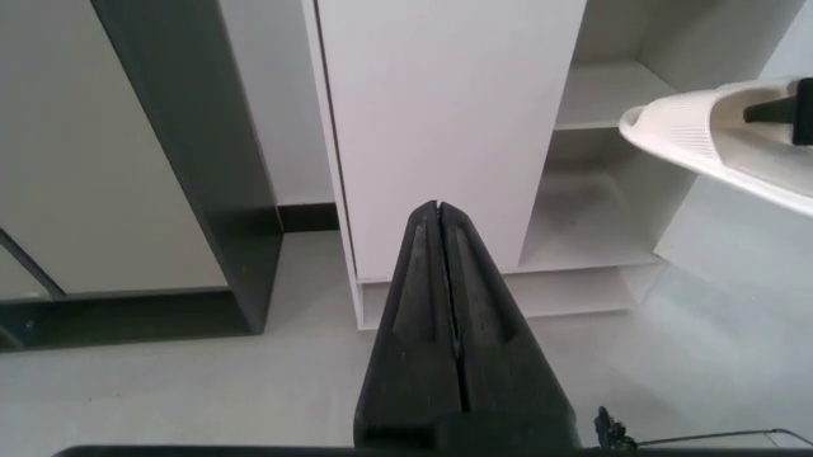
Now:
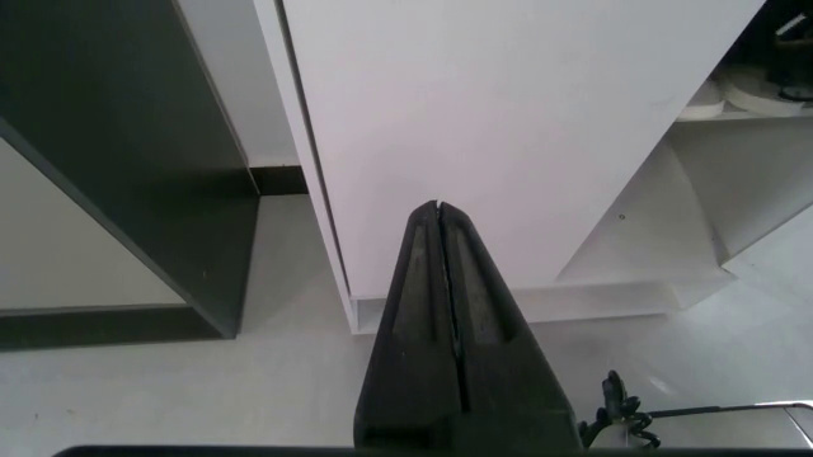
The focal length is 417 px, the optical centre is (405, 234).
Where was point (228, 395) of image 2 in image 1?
[252, 382]
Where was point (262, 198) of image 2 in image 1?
[285, 235]
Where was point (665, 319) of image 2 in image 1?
[628, 316]
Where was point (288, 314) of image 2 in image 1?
[305, 318]
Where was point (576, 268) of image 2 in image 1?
[536, 256]
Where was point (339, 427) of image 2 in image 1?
[348, 405]
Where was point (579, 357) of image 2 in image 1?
[555, 345]
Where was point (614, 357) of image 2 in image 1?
[585, 345]
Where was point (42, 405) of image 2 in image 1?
[96, 392]
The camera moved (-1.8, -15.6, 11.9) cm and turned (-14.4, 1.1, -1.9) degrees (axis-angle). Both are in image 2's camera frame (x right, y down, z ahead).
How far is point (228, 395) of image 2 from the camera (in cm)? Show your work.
Same point in image 1: (252, 382)
Lens distortion: small
Without the rotation = (252, 382) rotated by (14.4, -1.1, 1.9) degrees = (248, 267)
Shift in y = 267 - 395 = -128 px
Pixels from centre = 267 - 234 = 33 px
Depth = (focal length * move down - pixels from centre * move ahead) / shift = (417 * (-15.6) - 33 * 11.9) / (-128) = (-6505.2 - 392.7) / (-128) = -6897.9 / (-128) = 53.9 cm
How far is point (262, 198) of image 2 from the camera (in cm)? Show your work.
Same point in image 1: (285, 235)
Lens distortion: small
Without the rotation = (285, 235) rotated by (14.4, -1.1, 1.9) degrees = (274, 123)
Shift in y = 123 - 198 = -75 px
Pixels from centre = 123 - 234 = -111 px
Depth = (focal length * move down - pixels from centre * move ahead) / shift = (417 * (-15.6) - (-111) * 11.9) / (-75) = (-6505.2 - (-1320.9)) / (-75) = -5184.3 / (-75) = 69.1 cm
